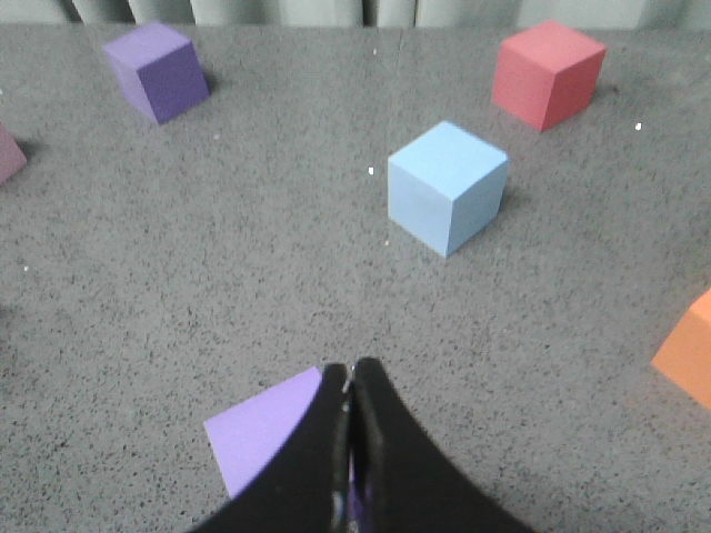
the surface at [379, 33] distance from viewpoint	23.5 inches.
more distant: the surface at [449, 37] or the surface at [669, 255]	The surface at [449, 37].
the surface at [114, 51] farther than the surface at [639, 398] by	6.6 inches.
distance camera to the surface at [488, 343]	13.9 inches.
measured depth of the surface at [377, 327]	14.3 inches.
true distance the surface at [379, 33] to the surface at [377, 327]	14.5 inches.
